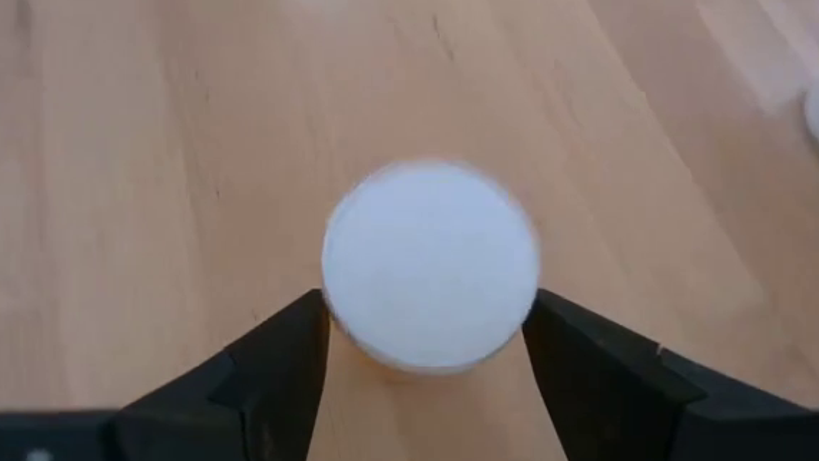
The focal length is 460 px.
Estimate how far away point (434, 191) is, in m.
0.101
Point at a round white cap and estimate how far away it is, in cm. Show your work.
Location: (430, 262)
Endpoints: (322, 249), (538, 285)
Span in the image = sqrt((538 - 322)**2 + (285 - 249)**2) = 219 px
Physical span ~ 4.6 cm
Depth = focal length * physical span / span in the image = 460 * 4.6 / 219 = 9.7 cm
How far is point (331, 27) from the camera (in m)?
0.201
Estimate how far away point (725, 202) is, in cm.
18.0
